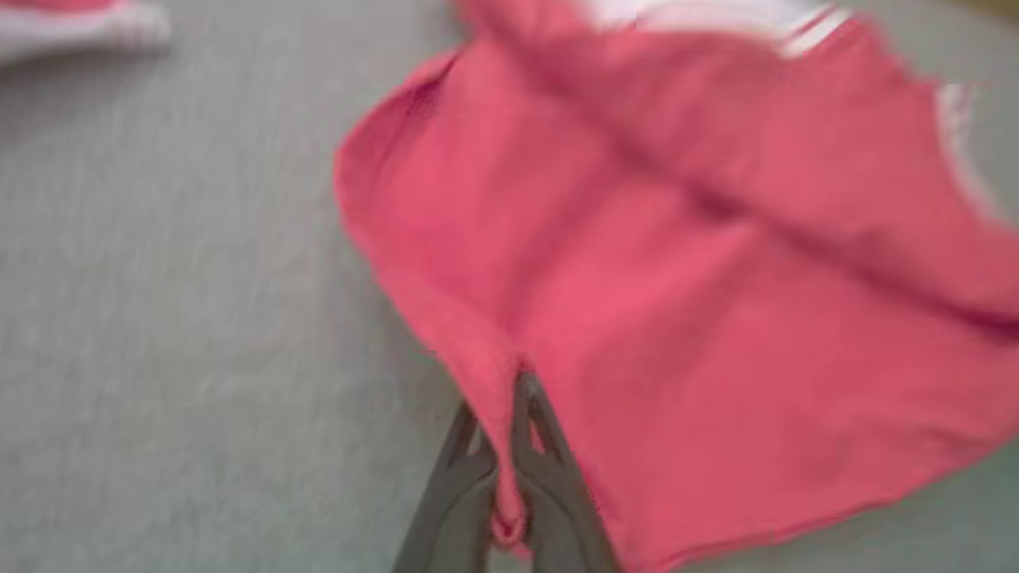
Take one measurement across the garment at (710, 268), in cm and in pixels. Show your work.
Actual size: about 23.5 cm
Edges: (425, 65), (977, 459)
Size in pixels = sqrt((977 - 425)^2 + (459 - 65)^2) = 678 px
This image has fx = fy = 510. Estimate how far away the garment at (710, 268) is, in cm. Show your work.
Distance from the camera = focal length * actual size / size in pixels = 510 * 23.5 / 678 = 17.7 cm
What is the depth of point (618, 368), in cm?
15.5
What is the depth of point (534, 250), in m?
0.157
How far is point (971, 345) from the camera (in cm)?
19.7
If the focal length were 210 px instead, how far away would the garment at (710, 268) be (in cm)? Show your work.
Distance from the camera = focal length * actual size / size in pixels = 210 * 23.5 / 678 = 7.3 cm
